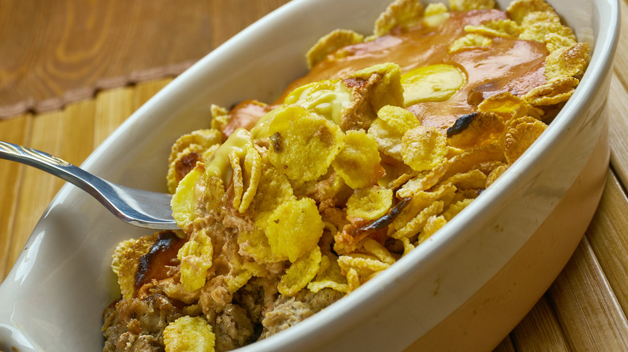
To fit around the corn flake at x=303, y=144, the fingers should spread 24 millimetres.
